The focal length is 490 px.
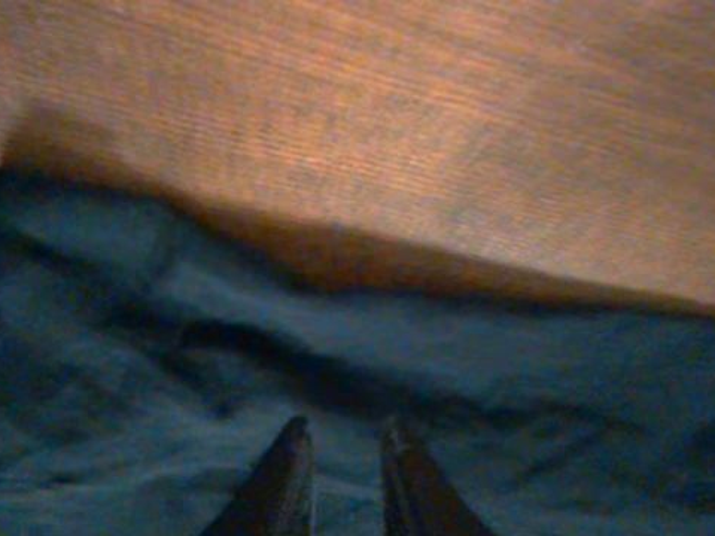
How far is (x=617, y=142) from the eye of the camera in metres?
0.144

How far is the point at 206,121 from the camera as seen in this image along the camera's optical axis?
124 mm

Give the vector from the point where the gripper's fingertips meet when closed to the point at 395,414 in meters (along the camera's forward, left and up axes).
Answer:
(0.066, -0.015, -0.015)

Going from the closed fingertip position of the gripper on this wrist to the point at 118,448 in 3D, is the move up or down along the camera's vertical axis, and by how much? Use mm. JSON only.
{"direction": "down", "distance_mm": 23}

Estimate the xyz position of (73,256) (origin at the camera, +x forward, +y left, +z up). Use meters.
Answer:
(0.128, 0.076, 0.003)

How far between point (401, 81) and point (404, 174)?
0.082 feet

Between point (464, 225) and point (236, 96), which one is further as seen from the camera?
point (464, 225)

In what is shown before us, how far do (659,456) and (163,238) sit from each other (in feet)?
0.644

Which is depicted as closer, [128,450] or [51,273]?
[51,273]

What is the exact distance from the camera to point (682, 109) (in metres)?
0.144

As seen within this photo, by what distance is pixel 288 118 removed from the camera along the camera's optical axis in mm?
127

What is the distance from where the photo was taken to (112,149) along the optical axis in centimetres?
12.2

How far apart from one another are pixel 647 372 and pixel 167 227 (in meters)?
0.167

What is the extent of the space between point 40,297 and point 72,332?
0.042 feet

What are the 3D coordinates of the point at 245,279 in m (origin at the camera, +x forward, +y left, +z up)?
(0.135, 0.032, -0.003)

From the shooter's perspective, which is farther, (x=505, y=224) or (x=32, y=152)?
(x=505, y=224)

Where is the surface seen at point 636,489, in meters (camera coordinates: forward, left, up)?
(0.191, -0.110, -0.088)

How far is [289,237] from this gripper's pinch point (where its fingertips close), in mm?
62

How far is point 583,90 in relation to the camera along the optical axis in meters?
0.137

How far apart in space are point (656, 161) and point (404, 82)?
0.271ft

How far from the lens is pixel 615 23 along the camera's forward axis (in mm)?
133

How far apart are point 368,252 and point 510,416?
81mm

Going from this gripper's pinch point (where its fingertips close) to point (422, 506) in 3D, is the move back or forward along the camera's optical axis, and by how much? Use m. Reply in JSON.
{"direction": "back", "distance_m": 0.034}

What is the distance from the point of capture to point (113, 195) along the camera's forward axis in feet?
0.409

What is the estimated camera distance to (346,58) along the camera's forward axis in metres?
0.125
